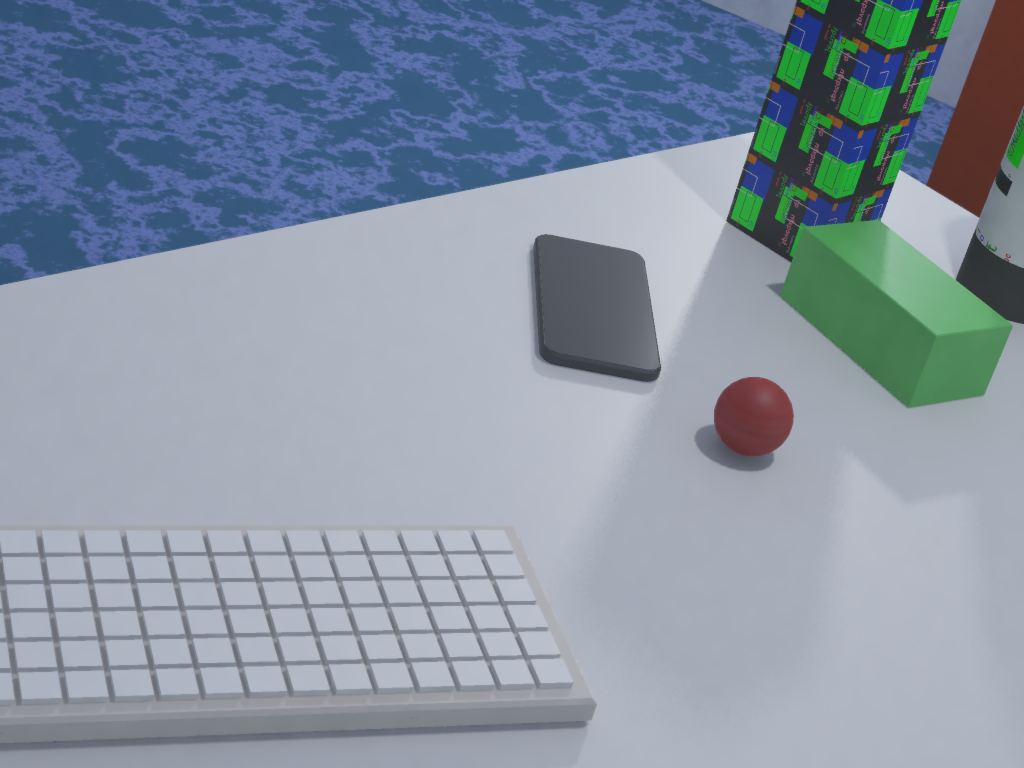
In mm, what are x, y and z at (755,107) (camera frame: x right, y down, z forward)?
(415, -471, 3393)

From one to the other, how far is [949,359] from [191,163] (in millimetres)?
1724

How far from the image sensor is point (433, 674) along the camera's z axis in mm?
882

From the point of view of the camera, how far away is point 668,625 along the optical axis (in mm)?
980

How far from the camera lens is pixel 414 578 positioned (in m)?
0.942

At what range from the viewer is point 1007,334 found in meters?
1.228

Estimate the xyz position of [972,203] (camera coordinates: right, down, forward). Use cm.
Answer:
(72.7, -28.5, 314.5)

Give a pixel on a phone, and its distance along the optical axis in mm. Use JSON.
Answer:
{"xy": [594, 308], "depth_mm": 1216}

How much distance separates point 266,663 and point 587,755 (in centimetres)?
14.8

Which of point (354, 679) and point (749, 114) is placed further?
point (749, 114)

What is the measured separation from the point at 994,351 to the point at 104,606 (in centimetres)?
60.9

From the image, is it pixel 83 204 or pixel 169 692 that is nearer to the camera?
pixel 169 692

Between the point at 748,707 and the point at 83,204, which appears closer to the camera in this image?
the point at 748,707

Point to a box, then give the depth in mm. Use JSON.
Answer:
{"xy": [895, 312], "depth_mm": 1217}

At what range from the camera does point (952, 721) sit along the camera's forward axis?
967 mm

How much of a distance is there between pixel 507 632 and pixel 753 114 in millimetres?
2545

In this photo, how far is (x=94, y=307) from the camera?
1.105 metres

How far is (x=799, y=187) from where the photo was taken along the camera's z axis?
1330 millimetres

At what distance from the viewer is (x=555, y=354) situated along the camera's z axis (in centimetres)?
116.1
